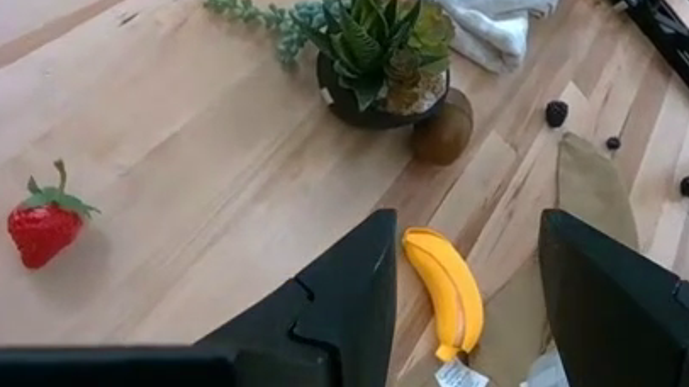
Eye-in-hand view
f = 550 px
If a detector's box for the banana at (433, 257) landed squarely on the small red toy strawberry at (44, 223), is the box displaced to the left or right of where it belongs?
Left

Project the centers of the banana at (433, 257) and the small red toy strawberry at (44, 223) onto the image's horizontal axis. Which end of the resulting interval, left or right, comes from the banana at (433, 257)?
Right

